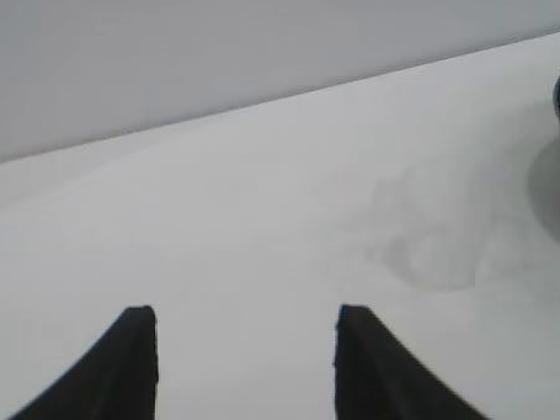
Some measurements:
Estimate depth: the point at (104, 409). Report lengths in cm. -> Somewhere near 8.4 centimeters.
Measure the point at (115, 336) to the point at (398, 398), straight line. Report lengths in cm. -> They're about 4.7 centimeters apart.
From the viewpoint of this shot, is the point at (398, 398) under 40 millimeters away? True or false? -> false
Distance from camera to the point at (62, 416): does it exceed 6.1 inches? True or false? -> false
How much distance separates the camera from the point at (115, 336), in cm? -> The point at (115, 336) sits about 10.5 centimeters away.
